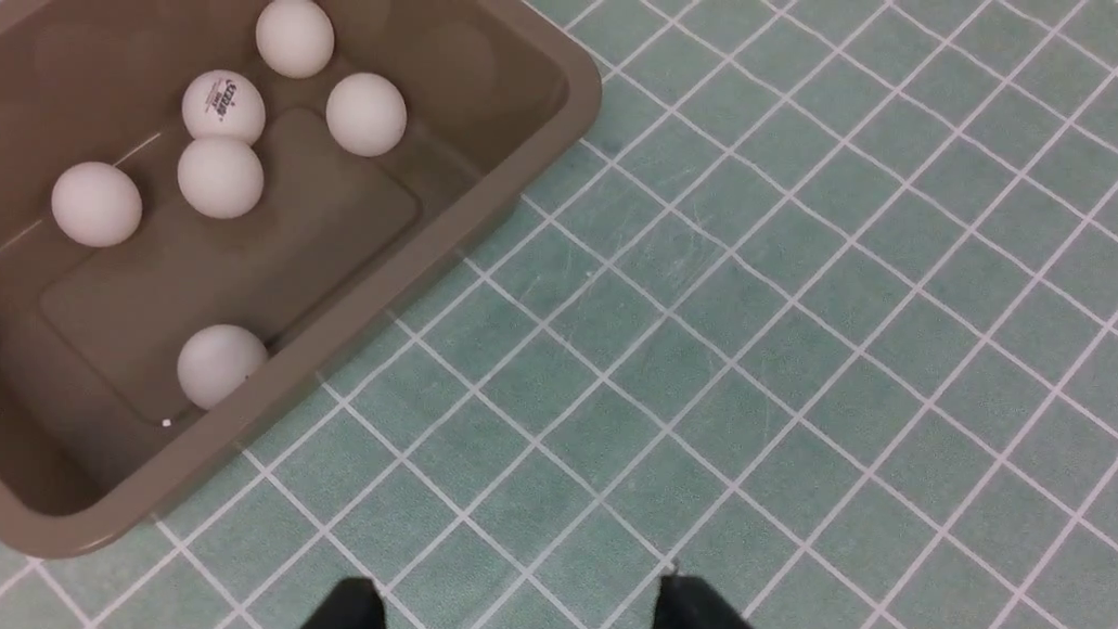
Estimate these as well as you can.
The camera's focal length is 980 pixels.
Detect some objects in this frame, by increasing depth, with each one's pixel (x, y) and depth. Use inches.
white ball: [216, 360], 16.5 in
white ball: [95, 204], 17.7 in
white ball: [223, 178], 18.0 in
white ball: [222, 103], 18.5 in
white ball: [367, 115], 18.6 in
white ball: [295, 38], 19.4 in

